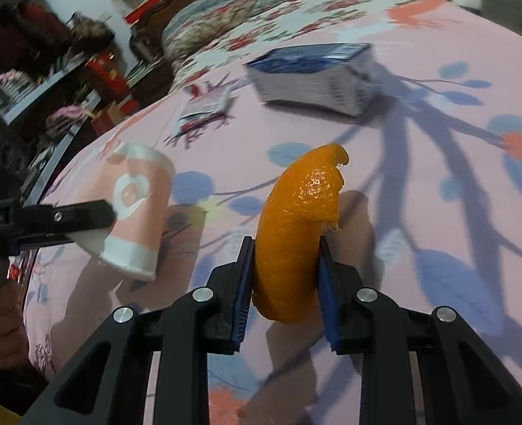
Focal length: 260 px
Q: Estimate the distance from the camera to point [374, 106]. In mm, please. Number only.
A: 186
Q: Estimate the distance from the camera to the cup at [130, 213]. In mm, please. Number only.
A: 158
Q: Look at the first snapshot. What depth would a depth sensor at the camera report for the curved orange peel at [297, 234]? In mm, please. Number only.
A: 100
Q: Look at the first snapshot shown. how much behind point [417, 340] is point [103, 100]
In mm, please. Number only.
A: 1654
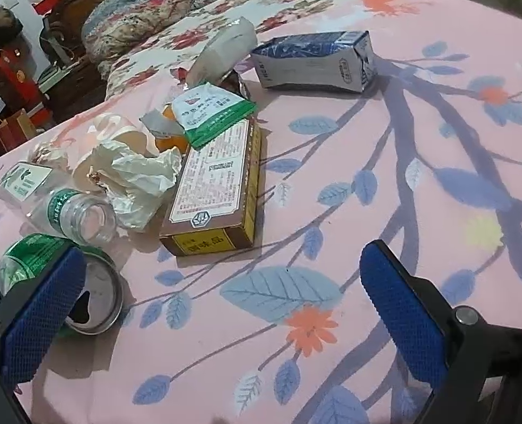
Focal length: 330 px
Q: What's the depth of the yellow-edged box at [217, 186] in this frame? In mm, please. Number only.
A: 228
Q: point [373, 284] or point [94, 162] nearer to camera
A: point [373, 284]
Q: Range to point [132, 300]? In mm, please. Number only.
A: 217
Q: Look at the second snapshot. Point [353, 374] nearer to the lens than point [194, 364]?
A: Yep.
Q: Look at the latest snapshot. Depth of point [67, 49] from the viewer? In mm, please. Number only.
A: 1838
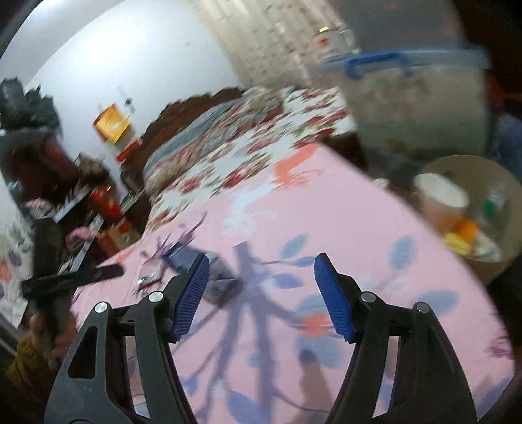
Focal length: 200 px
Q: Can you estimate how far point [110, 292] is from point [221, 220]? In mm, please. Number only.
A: 362
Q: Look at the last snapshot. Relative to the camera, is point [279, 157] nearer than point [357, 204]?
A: Nope.
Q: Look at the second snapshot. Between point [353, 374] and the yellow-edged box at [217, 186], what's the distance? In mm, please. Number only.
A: 149
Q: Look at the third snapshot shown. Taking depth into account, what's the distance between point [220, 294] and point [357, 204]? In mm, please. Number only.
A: 208
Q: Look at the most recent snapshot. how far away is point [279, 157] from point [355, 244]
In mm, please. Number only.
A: 545
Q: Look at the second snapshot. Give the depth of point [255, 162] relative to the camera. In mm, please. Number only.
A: 252
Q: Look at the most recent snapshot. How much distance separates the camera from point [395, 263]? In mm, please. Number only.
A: 158
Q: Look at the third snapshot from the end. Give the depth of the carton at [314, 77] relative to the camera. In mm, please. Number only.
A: 177
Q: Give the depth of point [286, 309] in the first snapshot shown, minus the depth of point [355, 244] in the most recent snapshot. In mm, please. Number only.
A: -102
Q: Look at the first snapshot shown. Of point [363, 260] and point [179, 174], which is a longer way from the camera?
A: point [179, 174]
